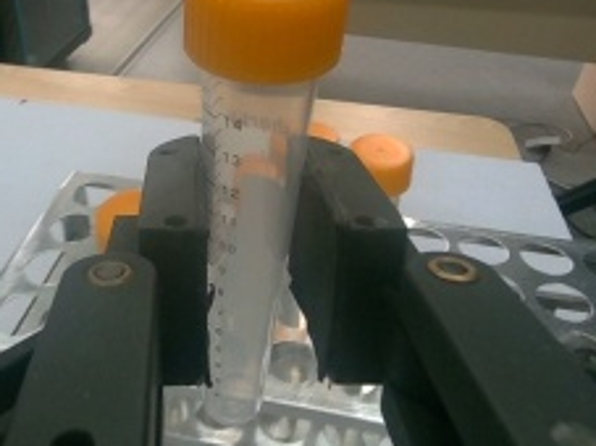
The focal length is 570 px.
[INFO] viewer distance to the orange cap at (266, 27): 0.061 meters
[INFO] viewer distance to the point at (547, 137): 1.871 meters
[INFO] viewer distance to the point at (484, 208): 0.388 meters
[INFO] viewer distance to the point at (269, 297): 0.098 meters
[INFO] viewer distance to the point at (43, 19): 1.656 meters
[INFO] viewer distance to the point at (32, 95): 0.482 meters
